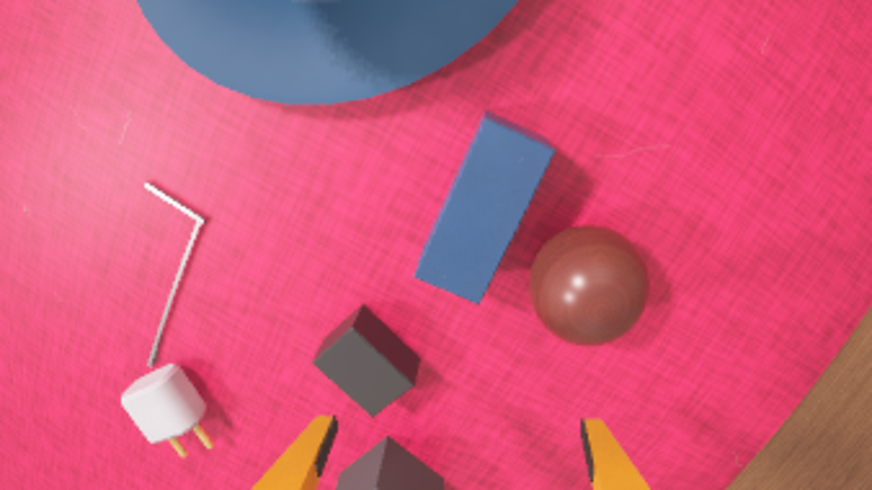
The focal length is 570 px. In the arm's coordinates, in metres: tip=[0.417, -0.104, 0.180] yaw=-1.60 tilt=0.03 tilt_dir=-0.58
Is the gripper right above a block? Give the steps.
Block: at (367, 362)
Going straight down, the gripper lands at: (466, 297)
Gap right in the picture ≈ -0.037 m
Gap up in the picture ≈ -0.017 m
Picture right, in the arm's axes = (cos(yaw), sin(yaw)) = (cos(-1.60), sin(-1.60)) = (-0.029, -1.000)
Picture up, in the arm's axes = (-sin(yaw), cos(yaw)) = (1.000, -0.029)
Move = gap right × picture right + gap up × picture up = -0.037 × (-0.029, -1.000) + (-0.017) × (1.000, -0.029) = (-0.016, 0.037) m
New position = tip + move = (0.417, -0.104) + (-0.016, 0.037) = (0.401, -0.067) m
Distance to move = √((-0.016)² + 0.037²) = 0.040 m
Lined up (within 0.02 m)? 0.040 ≥ 0.02, so no
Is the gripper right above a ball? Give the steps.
Ball: at (589, 284)
Going straight down, the gripper lands at: (466, 297)
Gap right in the picture ≈ 0.040 m
Gap up in the picture ≈ 0.021 m
Picture right, in the arm's axes = (cos(yaw), sin(yaw)) = (cos(-1.60), sin(-1.60)) = (-0.029, -1.000)
Picture up, in the arm's axes = (-sin(yaw), cos(yaw)) = (1.000, -0.029)
Move = gap right × picture right + gap up × picture up = 0.040 × (-0.029, -1.000) + 0.021 × (1.000, -0.029) = (0.020, -0.041) m
New position = tip + move = (0.417, -0.104) + (0.020, -0.041) = (0.437, -0.145) m
Distance to move = √(0.020² + (-0.041)²) = 0.046 m
Lined up (within 0.02 m)? 0.046 ≥ 0.02, so no
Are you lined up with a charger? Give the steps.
Charger: at (166, 406)
Going straight down, the gripper lands at: (466, 297)
Gap right in the picture ≈ -0.132 m
Gap up in the picture ≈ -0.044 m
Picture right, in the arm's axes = (cos(yaw), sin(yaw)) = (cos(-1.60), sin(-1.60)) = (-0.029, -1.000)
Picture up, in the arm's axes = (-sin(yaw), cos(yaw)) = (1.000, -0.029)
Move = gap right × picture right + gap up × picture up = -0.132 × (-0.029, -1.000) + (-0.044) × (1.000, -0.029) = (-0.040, 0.133) m
New position = tip + move = (0.417, -0.104) + (-0.040, 0.133) = (0.377, 0.029) m
Distance to move = √((-0.040)² + 0.133²) = 0.139 m
Lined up (within 0.02 m)? 0.139 ≥ 0.02, so no
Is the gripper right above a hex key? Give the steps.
Hex key: at (181, 266)
Going straight down, the gripper lands at: (466, 297)
Gap right in the picture ≈ -0.119 m
Gap up in the picture ≈ 0.015 m
Picture right, in the arm's axes = (cos(yaw), sin(yaw)) = (cos(-1.60), sin(-1.60)) = (-0.029, -1.000)
Picture up, in the arm's axes = (-sin(yaw), cos(yaw)) = (1.000, -0.029)
Move = gap right × picture right + gap up × picture up = -0.119 × (-0.029, -1.000) + 0.015 × (1.000, -0.029) = (0.018, 0.119) m
New position = tip + move = (0.417, -0.104) + (0.018, 0.119) = (0.435, 0.015) m
Distance to move = √(0.018² + 0.119²) = 0.120 m
Lined up (within 0.02 m)? 0.120 ≥ 0.02, so no
